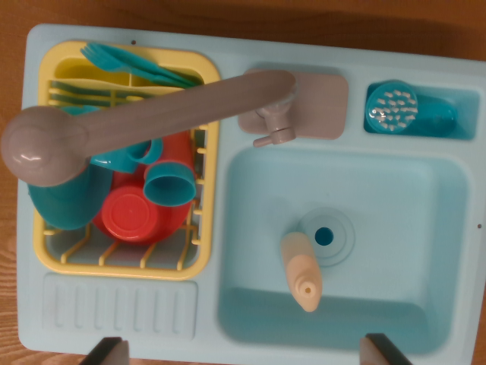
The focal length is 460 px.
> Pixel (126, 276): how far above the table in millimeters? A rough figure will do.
about 96 mm
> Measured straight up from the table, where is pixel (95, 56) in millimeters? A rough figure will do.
about 118 mm
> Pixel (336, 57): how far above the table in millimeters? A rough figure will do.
about 91 mm
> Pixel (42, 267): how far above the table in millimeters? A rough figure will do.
about 92 mm
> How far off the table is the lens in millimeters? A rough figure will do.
about 471 mm
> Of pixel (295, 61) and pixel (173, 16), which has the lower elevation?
pixel (173, 16)
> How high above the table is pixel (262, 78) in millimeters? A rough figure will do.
about 238 mm
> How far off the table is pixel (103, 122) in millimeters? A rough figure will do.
about 275 mm
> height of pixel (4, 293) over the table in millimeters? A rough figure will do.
about 0 mm
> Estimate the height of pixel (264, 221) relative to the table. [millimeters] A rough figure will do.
about 29 mm
